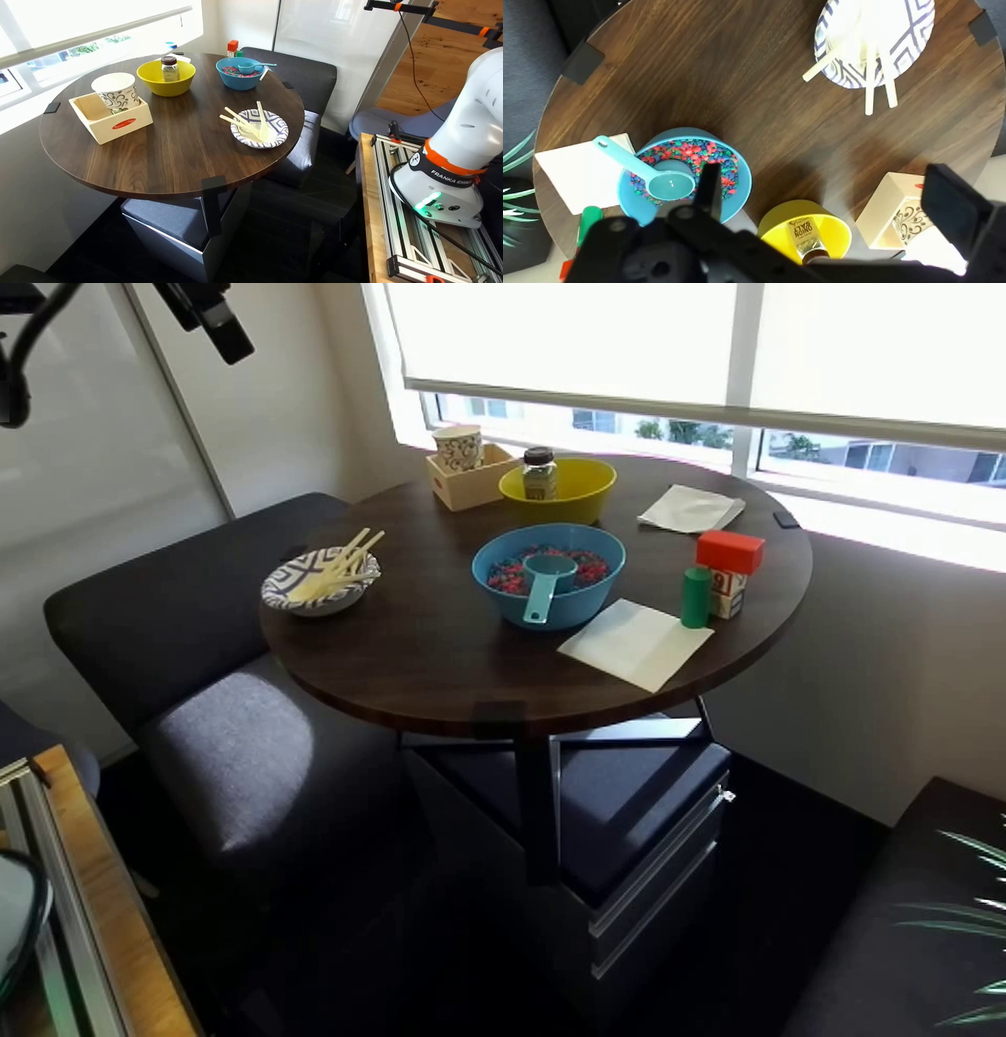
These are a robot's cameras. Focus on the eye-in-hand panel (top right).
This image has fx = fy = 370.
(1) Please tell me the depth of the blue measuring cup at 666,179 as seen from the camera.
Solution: 18.6 inches
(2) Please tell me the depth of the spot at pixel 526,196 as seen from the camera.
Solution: 45.6 inches
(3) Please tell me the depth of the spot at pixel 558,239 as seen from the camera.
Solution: 23.3 inches
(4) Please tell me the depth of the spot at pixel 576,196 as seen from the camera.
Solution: 21.5 inches
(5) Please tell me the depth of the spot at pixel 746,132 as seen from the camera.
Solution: 21.4 inches
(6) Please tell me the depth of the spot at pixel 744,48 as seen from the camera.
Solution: 18.3 inches
